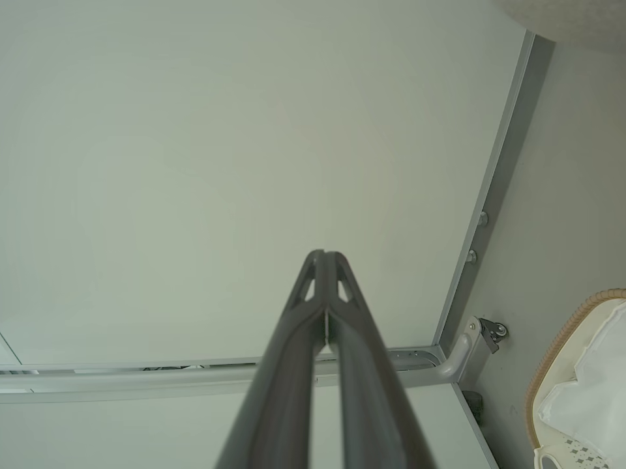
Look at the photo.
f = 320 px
Q1. Kindly provide the distance between the surface at (508,425) and the surface at (409,187). Measure in centimeters.
A1. 60.0 cm

Q2. depth check: the surface at (181,58) vs the surface at (184,438), which is farther
A2. My answer is the surface at (184,438).

Q3. Checking: how far is the surface at (184,438) from the surface at (574,268) in centimeters?
A3. Just about 83.9 cm.

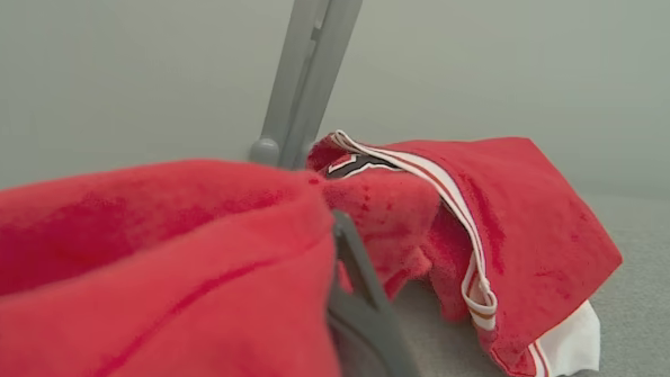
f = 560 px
Q4. Kindly provide the distance between the surface at (42,154) and the surface at (577,114). Measure in centimeters.
A4. 75.7 cm

Q5. depth check: the surface at (641,263) vs the surface at (380,119), which is farther
A5. My answer is the surface at (380,119).

Q6. Checking: how far is the surface at (380,119) from the surface at (641,263) in centimeters?
A6. Just about 38.6 cm.

